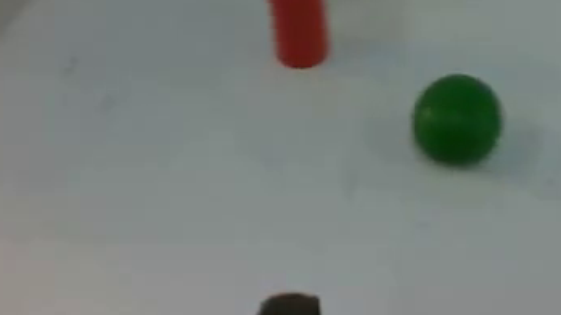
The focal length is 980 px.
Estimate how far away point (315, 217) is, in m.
0.462
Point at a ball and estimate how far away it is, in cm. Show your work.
Location: (458, 118)
Edge pixels: (457, 74), (457, 166)
Size in pixels = 166 - 74 = 92 px
Actual size: about 4.4 cm
Depth = focal length * actual size / size in pixels = 980 * 4.4 / 92 = 46.9 cm
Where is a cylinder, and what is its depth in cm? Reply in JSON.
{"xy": [298, 10], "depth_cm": 49.0}
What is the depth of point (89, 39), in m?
0.543
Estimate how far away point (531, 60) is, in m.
0.523
